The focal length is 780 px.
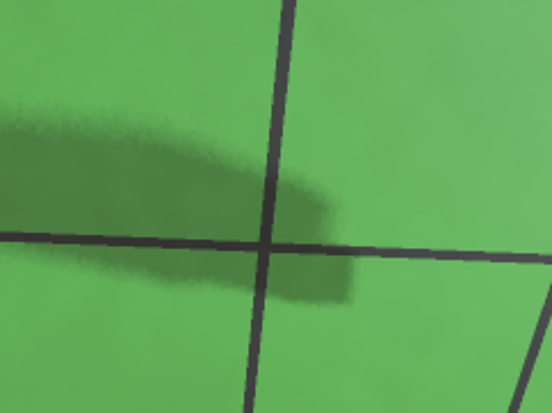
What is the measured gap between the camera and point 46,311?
0.394ft

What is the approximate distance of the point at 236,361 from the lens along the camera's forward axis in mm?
128

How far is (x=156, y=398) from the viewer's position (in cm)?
13.1

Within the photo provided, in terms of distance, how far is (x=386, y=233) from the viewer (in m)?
0.12

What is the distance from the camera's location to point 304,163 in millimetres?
109

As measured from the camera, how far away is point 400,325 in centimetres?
12.6

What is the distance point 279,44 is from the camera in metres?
0.10

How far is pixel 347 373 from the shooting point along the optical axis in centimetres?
13.0
